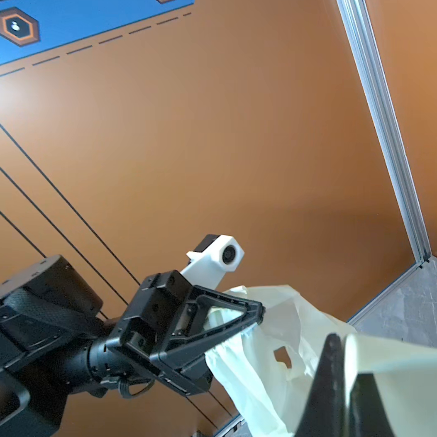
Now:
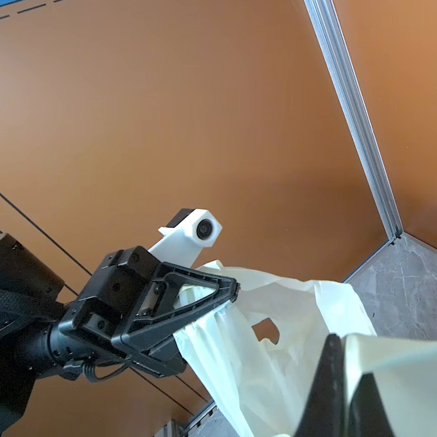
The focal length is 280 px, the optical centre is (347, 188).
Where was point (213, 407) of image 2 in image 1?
[237, 422]
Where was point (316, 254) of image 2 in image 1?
[343, 273]
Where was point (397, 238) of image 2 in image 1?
[426, 261]
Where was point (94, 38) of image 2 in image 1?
[159, 65]
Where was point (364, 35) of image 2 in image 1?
[401, 62]
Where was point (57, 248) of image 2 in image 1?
[110, 255]
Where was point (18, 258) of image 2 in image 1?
moved
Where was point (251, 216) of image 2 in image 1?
[284, 232]
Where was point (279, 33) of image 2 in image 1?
[321, 60]
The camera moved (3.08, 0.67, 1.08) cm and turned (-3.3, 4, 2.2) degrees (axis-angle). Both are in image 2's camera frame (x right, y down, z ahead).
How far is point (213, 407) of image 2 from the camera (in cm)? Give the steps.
Same point in image 1: (237, 422)
Lens distortion: small, but non-square pixels can throw off triangulation
Depth by eye ≈ 66.2 cm
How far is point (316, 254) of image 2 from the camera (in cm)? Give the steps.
Same point in image 1: (343, 273)
Lens distortion: small, but non-square pixels can throw off triangulation
Depth by eye ≈ 77.2 cm
